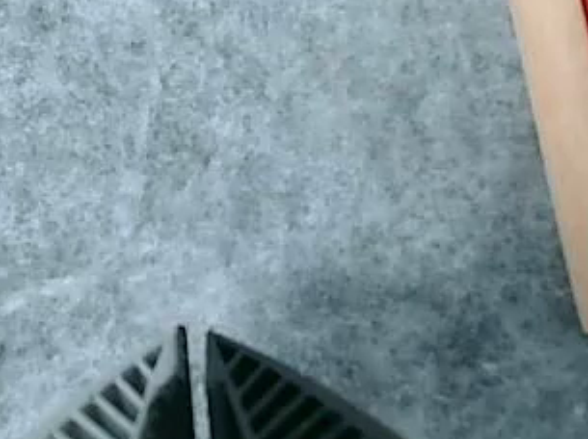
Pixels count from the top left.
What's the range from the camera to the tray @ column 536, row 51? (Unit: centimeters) 13.7 centimeters from the camera.
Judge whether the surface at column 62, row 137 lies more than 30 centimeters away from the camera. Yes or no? no
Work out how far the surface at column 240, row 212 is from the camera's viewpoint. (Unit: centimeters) I'd estimate 15.0 centimeters.
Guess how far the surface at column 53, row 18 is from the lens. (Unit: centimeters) Roughly 16.6 centimeters.
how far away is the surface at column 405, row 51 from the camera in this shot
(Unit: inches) I'd say 5.8 inches.
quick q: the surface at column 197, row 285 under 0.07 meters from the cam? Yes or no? no
